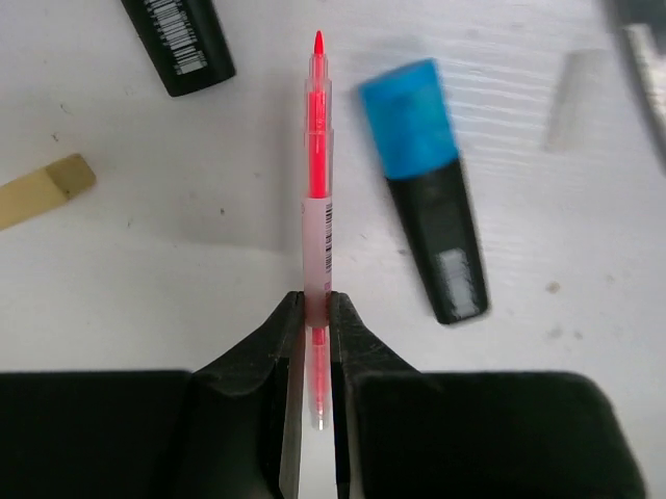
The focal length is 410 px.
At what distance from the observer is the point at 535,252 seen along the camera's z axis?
0.557 ft

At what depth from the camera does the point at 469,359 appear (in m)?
0.197

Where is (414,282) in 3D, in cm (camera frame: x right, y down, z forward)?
(3.4, 1.2, 17.6)

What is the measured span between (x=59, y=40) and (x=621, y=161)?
201mm

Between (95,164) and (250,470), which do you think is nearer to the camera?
(250,470)

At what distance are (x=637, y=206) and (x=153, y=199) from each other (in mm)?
191

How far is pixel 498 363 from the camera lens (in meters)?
0.199

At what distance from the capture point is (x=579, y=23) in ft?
0.426

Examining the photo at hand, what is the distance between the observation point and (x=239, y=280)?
0.572ft

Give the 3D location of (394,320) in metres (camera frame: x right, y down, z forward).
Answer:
(0.027, 0.030, 0.185)

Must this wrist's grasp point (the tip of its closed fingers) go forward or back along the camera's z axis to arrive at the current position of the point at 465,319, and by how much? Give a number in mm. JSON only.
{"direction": "forward", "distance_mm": 22}

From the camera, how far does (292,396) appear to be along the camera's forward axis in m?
0.089

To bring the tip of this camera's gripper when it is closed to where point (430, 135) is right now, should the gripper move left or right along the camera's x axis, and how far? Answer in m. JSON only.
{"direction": "right", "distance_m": 0.036}

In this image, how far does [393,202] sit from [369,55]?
0.173 ft

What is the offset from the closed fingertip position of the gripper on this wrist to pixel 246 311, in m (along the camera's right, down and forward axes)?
(-0.034, 0.009, 0.033)

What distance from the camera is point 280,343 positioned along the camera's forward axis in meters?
0.094

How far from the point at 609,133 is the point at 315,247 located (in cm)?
11.5

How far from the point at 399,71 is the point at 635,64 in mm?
81

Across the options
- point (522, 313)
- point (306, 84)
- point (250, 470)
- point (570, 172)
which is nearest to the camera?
point (250, 470)

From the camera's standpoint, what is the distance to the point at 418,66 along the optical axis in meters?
0.126

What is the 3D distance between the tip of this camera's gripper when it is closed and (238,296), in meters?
0.047

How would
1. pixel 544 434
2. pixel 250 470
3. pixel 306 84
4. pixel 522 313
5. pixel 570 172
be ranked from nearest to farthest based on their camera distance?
pixel 544 434 → pixel 250 470 → pixel 306 84 → pixel 570 172 → pixel 522 313

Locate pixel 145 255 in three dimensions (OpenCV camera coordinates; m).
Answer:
(-0.079, 0.000, 0.168)

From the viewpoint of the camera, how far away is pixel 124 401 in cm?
3.3

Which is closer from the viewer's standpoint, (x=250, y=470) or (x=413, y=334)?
(x=250, y=470)

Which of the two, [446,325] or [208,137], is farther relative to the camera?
[446,325]

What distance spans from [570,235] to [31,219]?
21.7 centimetres
